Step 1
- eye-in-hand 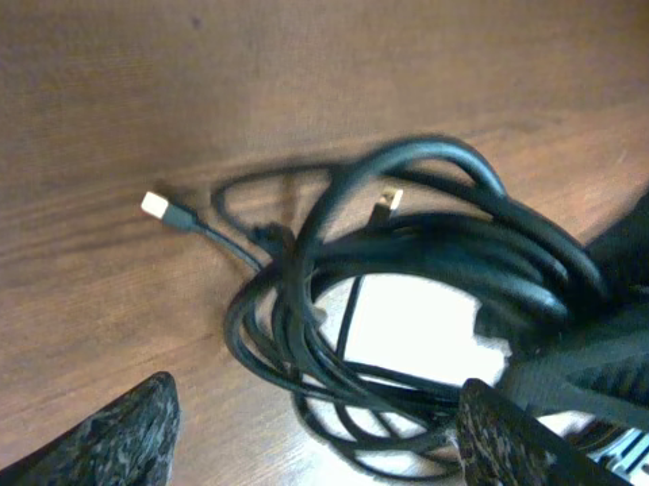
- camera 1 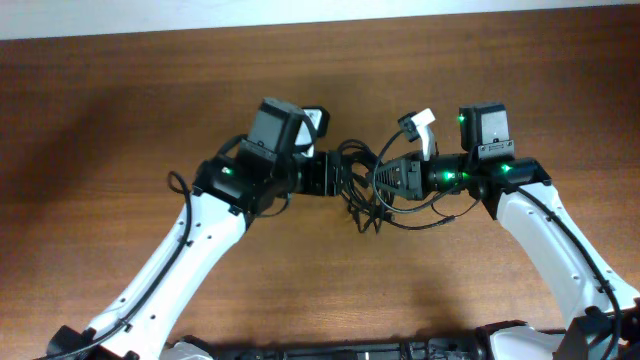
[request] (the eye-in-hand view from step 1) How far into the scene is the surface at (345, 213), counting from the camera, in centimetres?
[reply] approximately 33.1 cm
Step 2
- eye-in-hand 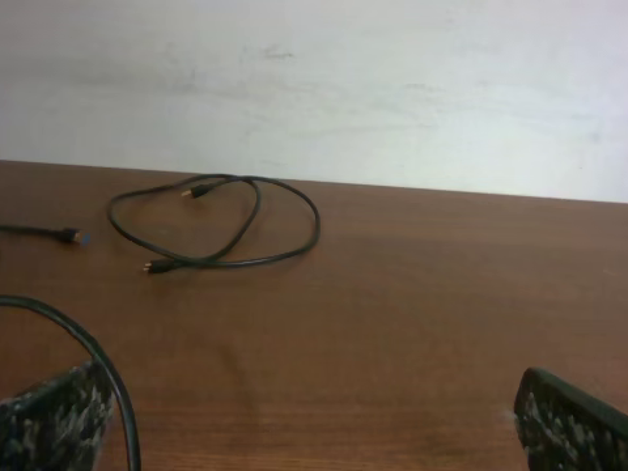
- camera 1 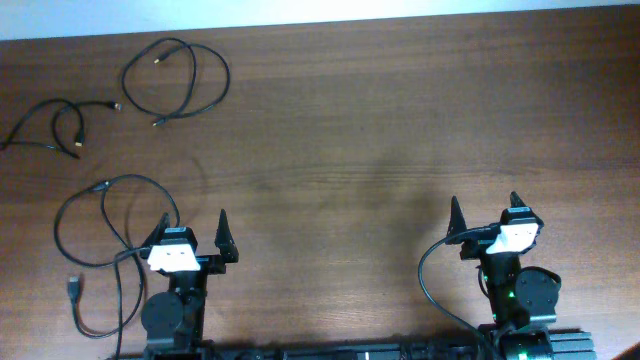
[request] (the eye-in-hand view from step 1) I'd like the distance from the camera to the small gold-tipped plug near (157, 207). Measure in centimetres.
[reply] approximately 26.5 cm
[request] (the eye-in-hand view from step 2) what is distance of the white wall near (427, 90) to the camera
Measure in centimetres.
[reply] approximately 56.4 cm
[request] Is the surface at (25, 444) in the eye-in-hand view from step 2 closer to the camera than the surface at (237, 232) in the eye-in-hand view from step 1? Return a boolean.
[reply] true
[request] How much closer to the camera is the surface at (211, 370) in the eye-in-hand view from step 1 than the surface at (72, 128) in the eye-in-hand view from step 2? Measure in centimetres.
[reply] 32.0 cm
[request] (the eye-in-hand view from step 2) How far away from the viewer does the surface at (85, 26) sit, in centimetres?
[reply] approximately 53.4 cm
